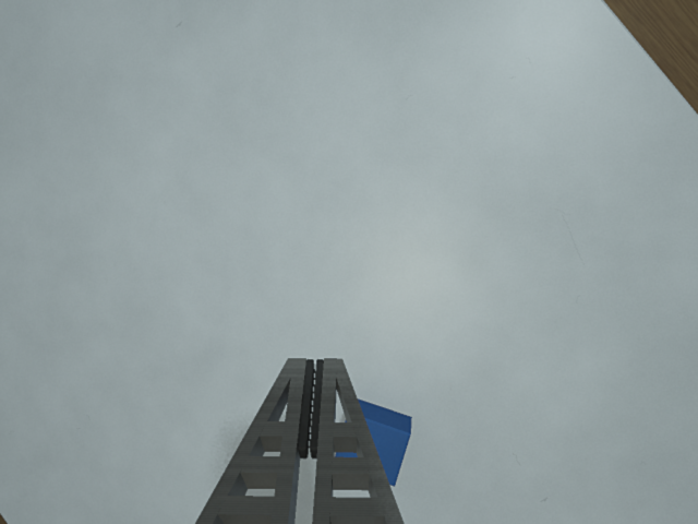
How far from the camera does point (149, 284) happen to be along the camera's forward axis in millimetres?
271

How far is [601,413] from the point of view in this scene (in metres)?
0.231

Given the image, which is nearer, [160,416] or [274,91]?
[274,91]

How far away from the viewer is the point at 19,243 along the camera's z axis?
0.935ft

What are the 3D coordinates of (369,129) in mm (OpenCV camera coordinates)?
(11, -75, 240)

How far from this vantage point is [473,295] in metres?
0.237

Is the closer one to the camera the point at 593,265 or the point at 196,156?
the point at 593,265

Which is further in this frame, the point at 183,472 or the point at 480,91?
the point at 183,472

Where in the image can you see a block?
(386, 437)

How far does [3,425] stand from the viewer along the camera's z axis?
0.298 m

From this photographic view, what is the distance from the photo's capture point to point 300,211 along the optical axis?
0.251 meters

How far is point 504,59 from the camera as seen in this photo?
0.740 feet

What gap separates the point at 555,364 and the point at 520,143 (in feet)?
0.398

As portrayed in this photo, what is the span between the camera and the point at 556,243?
0.228m

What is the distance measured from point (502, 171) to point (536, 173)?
17 millimetres

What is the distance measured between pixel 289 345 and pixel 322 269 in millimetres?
51

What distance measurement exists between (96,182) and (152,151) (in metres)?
0.044

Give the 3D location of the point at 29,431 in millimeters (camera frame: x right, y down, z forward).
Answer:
(-221, 118, 295)
